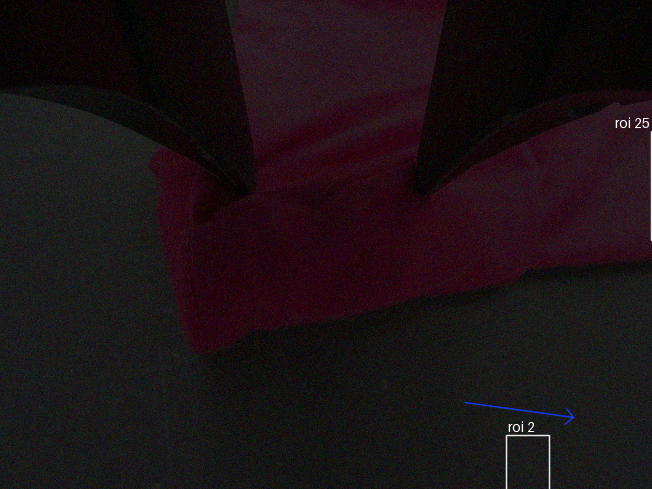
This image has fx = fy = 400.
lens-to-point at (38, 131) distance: 0.158 m
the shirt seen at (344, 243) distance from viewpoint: 0.128 m
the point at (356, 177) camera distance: 0.140 m
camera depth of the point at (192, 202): 0.131 m
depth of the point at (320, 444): 0.110 m
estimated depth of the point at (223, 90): 0.107 m
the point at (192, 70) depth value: 0.084 m
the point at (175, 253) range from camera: 0.127 m
